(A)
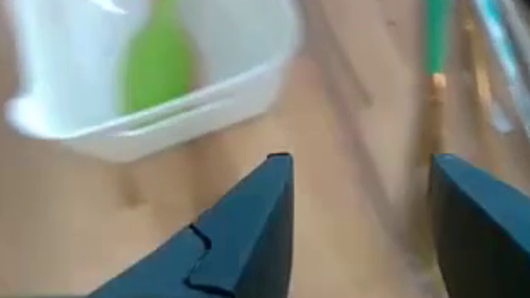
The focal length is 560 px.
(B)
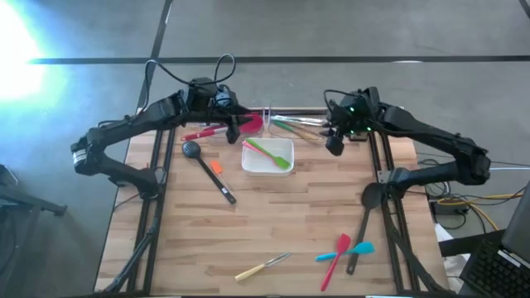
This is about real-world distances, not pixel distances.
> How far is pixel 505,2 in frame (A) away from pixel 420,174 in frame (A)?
12.8 centimetres
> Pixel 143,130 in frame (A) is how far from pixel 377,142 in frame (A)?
13.6 centimetres
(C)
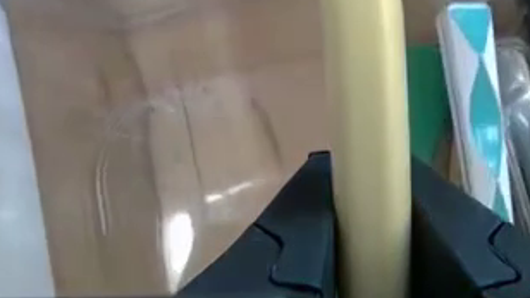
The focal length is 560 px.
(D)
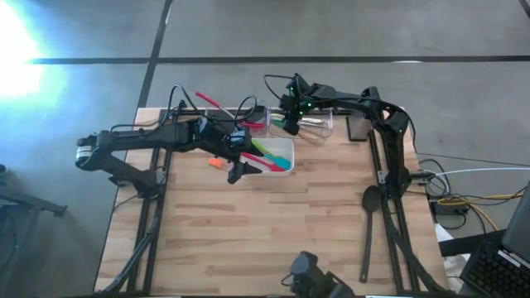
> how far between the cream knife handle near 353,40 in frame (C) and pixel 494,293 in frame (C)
3.7 centimetres
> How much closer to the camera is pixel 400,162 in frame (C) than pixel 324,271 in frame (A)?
23.4 centimetres
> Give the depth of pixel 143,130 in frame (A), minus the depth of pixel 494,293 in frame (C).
22.1 centimetres
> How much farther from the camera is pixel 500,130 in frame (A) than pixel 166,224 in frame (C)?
13.7 centimetres
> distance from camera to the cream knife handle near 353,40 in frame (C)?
7.7 centimetres
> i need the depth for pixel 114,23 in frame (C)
19.8 centimetres
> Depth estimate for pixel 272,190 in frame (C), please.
18.3 centimetres
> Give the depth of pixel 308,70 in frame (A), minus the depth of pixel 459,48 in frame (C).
18.2 centimetres
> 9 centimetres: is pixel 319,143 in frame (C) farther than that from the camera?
yes
